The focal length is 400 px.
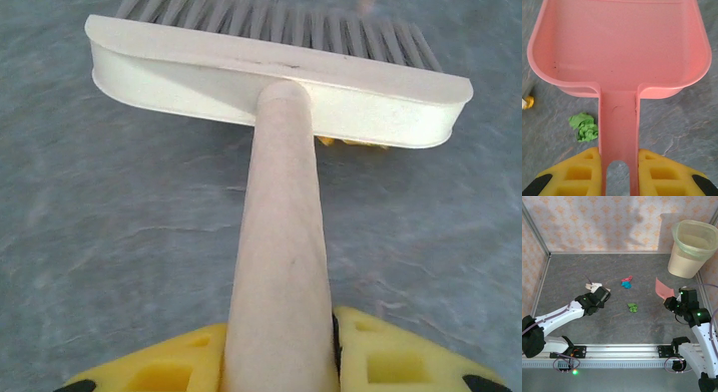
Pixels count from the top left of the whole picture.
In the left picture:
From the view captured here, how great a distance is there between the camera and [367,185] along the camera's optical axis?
0.703 ft

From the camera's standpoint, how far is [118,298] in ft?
0.733

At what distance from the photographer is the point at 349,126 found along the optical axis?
0.507 ft

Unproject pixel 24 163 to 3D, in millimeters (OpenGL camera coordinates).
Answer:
(-152, 21, -256)

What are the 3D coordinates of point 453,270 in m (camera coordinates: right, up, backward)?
(0.098, -0.038, -0.197)

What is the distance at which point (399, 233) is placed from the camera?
0.205 m

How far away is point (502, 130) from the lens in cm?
20.8

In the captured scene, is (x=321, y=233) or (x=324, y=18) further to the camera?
(x=324, y=18)

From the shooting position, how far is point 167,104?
0.152m

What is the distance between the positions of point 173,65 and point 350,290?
13.8cm

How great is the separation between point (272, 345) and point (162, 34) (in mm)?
123

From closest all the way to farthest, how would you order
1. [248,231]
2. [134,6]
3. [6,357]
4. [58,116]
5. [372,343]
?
1. [372,343]
2. [248,231]
3. [134,6]
4. [6,357]
5. [58,116]

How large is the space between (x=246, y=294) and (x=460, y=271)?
155 mm

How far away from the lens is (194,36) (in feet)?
0.490

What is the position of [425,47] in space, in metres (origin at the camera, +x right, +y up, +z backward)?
(0.078, 0.070, -0.182)

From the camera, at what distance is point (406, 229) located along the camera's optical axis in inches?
8.08

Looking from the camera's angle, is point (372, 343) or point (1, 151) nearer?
point (372, 343)

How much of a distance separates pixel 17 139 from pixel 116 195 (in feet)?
0.277

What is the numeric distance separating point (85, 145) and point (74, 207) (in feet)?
0.130

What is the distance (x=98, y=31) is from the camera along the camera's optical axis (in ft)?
0.481

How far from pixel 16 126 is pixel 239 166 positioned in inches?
6.18

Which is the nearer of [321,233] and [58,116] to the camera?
[321,233]

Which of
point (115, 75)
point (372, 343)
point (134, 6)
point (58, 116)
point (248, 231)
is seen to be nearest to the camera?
point (372, 343)
